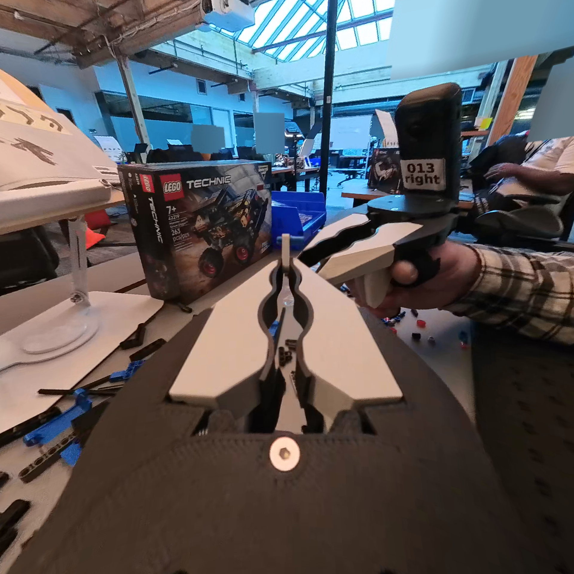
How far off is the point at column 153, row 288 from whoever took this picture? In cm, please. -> Looks like 37.6 cm.
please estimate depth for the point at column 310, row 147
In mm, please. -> About 3316 mm from the camera.
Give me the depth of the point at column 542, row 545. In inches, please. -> I'd say 5.1 in.
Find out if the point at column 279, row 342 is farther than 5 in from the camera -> Yes
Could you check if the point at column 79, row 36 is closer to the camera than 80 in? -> No
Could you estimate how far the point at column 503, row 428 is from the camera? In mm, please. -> Looks like 185 mm.
